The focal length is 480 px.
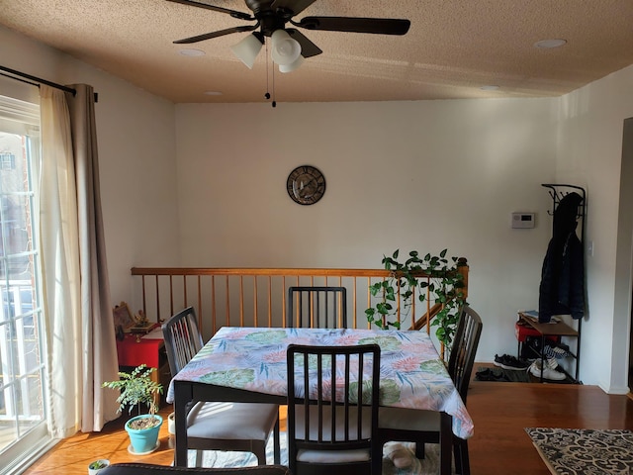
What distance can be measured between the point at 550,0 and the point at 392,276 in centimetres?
216

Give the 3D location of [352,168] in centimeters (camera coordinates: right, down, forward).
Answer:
(39, -74, 518)

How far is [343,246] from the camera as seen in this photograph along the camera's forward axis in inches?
207

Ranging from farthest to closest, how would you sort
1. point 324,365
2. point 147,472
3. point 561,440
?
point 561,440 → point 324,365 → point 147,472

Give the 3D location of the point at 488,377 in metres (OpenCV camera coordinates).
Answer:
(1.67, 1.36, 4.66)

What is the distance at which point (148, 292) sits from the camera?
4387 mm

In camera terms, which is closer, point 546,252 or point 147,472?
point 147,472

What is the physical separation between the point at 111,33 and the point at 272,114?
2.47 meters

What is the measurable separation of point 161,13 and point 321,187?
2.90m

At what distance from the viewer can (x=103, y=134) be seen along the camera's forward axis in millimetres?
3723

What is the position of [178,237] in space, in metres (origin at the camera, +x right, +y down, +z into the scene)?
(-1.54, -0.01, 5.35)

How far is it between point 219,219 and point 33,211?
7.93ft

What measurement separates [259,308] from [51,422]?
8.30ft

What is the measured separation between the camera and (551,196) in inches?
197

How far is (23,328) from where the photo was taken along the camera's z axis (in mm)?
2953

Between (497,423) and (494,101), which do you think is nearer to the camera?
(497,423)

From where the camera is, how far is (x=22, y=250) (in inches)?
116

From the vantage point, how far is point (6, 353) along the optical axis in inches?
111

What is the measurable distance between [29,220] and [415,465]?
2814 mm

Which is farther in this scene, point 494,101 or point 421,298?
point 494,101

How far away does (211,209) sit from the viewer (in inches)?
210

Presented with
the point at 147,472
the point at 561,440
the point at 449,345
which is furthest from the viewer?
the point at 449,345

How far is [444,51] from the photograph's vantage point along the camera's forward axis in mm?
3256
